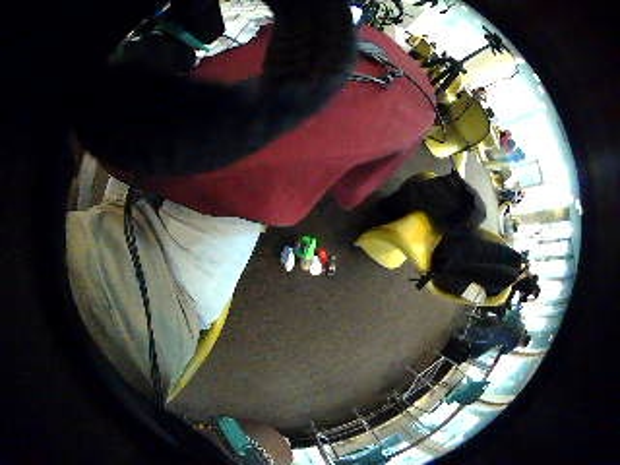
1. Figure out whether the spot at column 349, row 314 or the spot at column 258, row 179 is nearer the camera.
a) the spot at column 258, row 179 b) the spot at column 349, row 314
a) the spot at column 258, row 179
2. Compare the depth of the spot at column 272, row 297 and the spot at column 198, row 231. Which is farther?
a) the spot at column 198, row 231 b) the spot at column 272, row 297
b) the spot at column 272, row 297
3. Which of the spot at column 367, row 258 and the spot at column 340, row 154 is at the front, depth-wise?
a) the spot at column 340, row 154 b) the spot at column 367, row 258
a) the spot at column 340, row 154
4. Length of the straight line joining the spot at column 349, row 314 and the spot at column 367, row 258?
a) 74.5 centimetres b) 42.7 centimetres c) 130.0 centimetres
b) 42.7 centimetres
5. Need depth of the spot at column 221, row 262 from the camera.
a) 54.3 centimetres b) 25.1 centimetres c) 11.6 centimetres
b) 25.1 centimetres
6. what is distance between the spot at column 272, row 297 and the spot at column 221, row 262
a) 43.5 centimetres b) 71.4 centimetres c) 26.5 centimetres
b) 71.4 centimetres
